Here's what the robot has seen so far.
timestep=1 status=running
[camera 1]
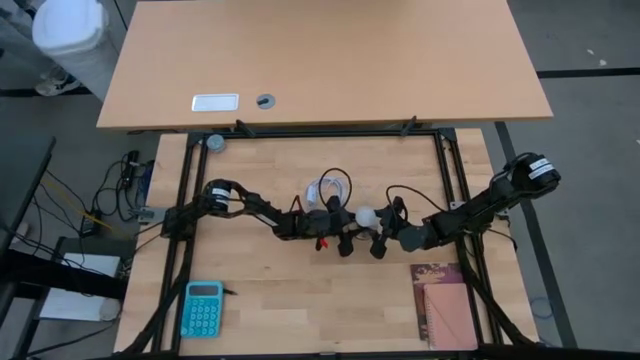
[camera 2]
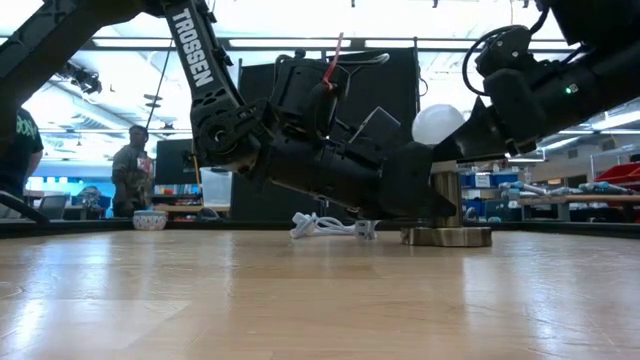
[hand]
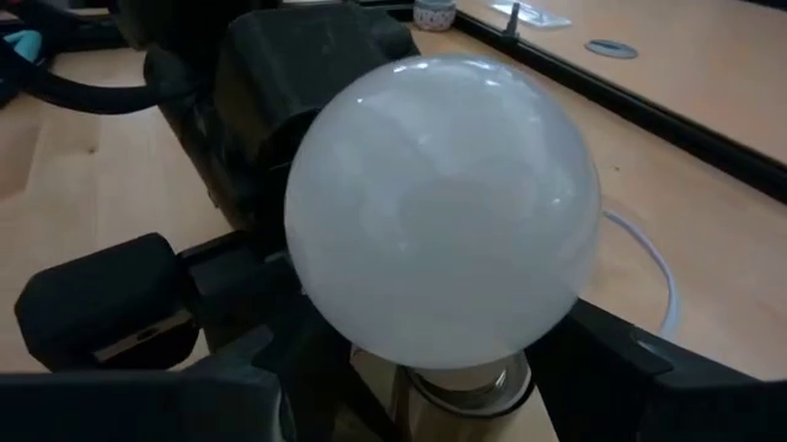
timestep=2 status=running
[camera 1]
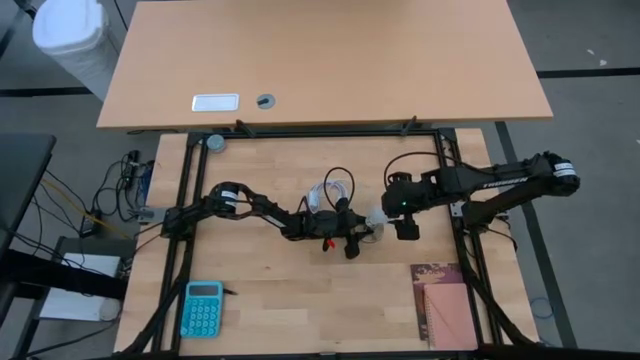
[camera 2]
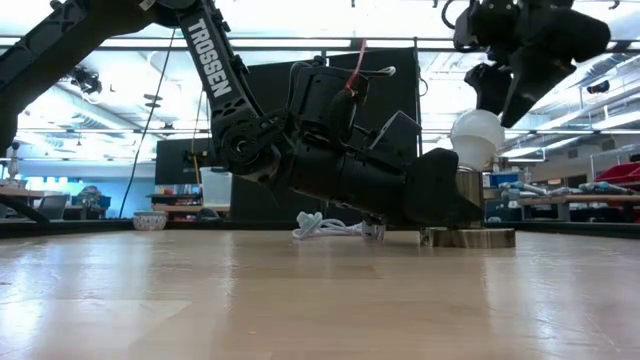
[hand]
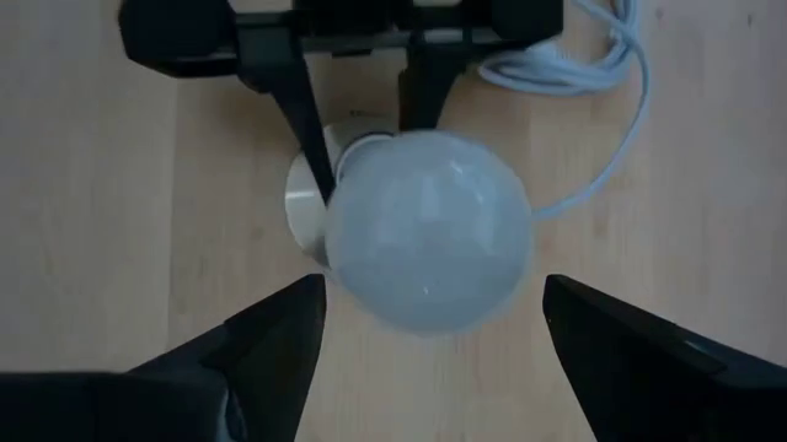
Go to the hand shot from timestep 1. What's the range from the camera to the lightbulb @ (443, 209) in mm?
66 millimetres
